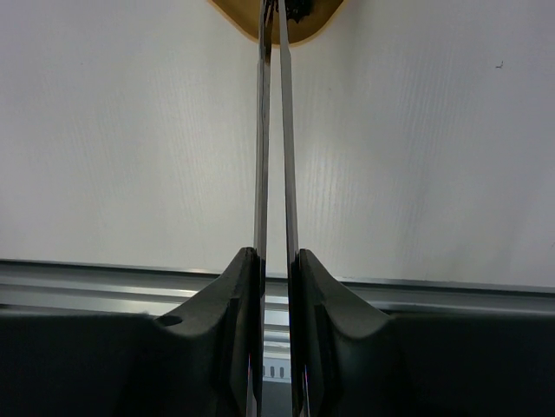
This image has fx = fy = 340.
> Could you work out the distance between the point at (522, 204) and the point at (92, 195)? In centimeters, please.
37.5cm
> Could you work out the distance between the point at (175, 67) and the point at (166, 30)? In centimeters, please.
2.5cm
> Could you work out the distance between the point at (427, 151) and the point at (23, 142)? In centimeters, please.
34.2cm
